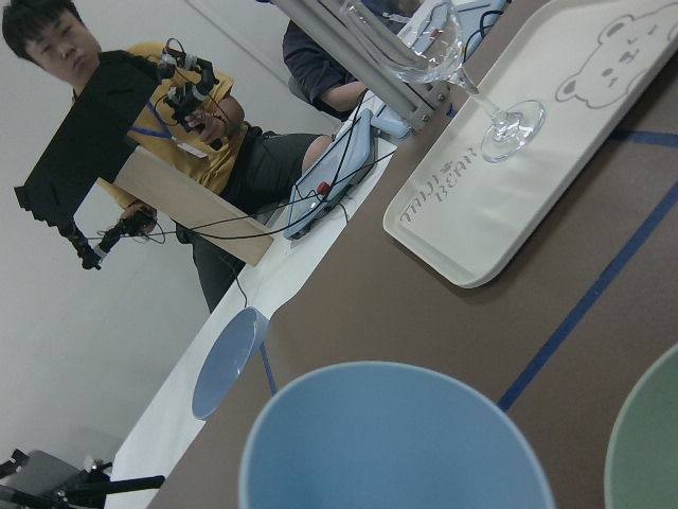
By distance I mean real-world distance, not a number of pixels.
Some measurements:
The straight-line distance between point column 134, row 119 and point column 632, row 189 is 1049 millimetres.
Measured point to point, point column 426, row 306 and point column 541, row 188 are 139 millimetres apart.
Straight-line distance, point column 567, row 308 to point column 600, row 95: 194 millimetres.
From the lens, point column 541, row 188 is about 399 millimetres away.
